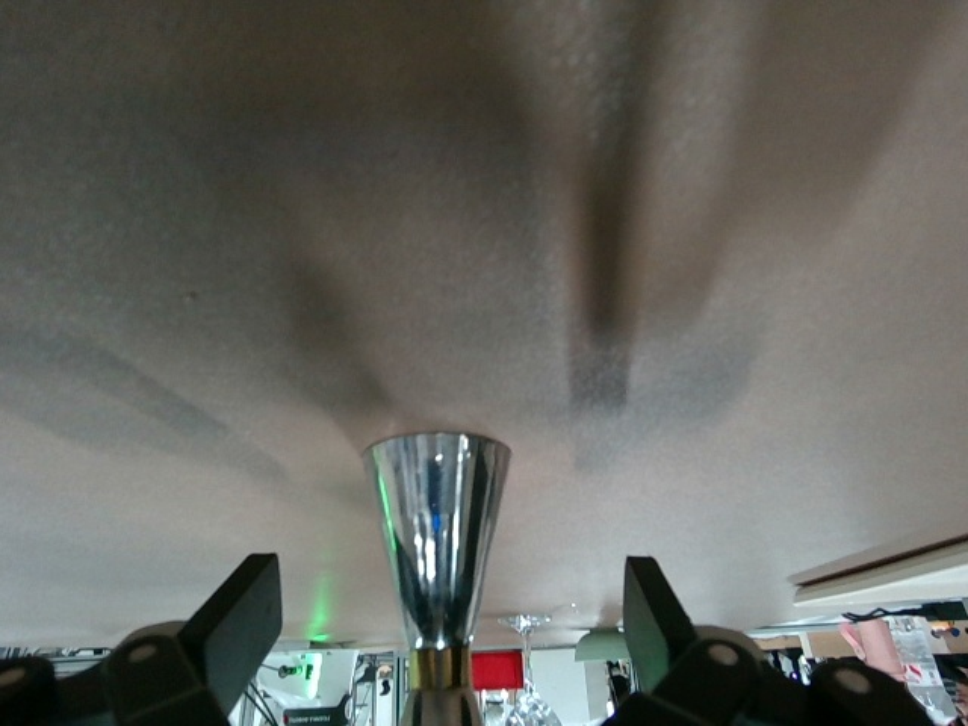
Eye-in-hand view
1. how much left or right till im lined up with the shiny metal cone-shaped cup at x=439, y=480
left by 0.002 meters
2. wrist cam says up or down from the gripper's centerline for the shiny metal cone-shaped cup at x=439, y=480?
up
